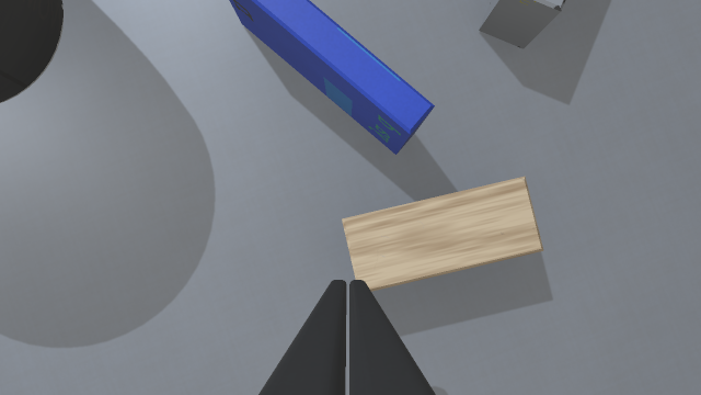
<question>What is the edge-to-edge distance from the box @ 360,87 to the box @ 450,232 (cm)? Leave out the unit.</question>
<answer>1.6</answer>
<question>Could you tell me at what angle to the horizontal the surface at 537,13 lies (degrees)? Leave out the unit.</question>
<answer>90</answer>
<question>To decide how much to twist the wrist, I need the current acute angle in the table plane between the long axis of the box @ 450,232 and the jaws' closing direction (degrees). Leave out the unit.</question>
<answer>13</answer>
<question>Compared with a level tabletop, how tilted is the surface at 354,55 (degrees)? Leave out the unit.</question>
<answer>0</answer>
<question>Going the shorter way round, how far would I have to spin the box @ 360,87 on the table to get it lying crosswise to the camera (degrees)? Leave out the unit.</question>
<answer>41</answer>
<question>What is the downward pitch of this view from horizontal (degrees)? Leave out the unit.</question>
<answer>87</answer>
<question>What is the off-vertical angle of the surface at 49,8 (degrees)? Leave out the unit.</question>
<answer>13</answer>
